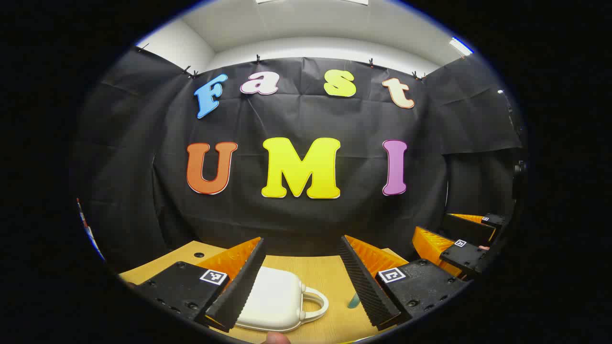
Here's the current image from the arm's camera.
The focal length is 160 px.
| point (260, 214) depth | 0.602 m |
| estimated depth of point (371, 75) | 0.675 m |
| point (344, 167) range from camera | 0.620 m |
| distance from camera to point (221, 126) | 0.644 m |
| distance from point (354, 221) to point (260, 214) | 0.406 m |
